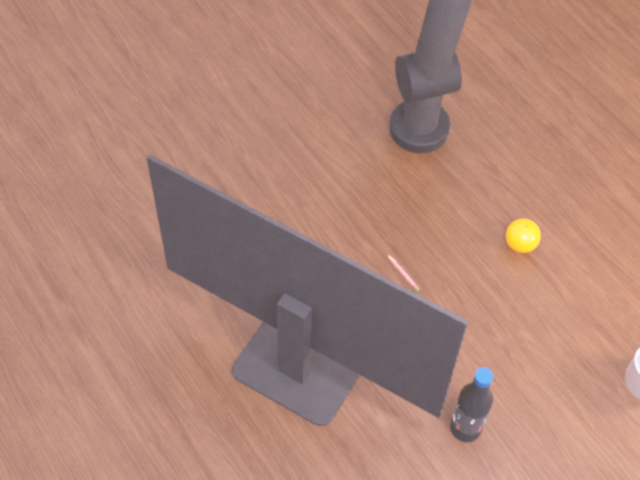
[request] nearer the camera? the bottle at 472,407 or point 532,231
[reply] The bottle at 472,407.
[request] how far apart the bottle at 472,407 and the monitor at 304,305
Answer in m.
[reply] 0.35 m.
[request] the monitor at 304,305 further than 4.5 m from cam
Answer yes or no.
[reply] No.
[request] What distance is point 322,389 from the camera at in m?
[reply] 2.11 m.
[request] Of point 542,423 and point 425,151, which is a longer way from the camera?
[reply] Point 425,151.
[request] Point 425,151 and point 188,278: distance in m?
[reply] 0.63 m.
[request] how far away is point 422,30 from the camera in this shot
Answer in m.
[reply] 2.13 m.
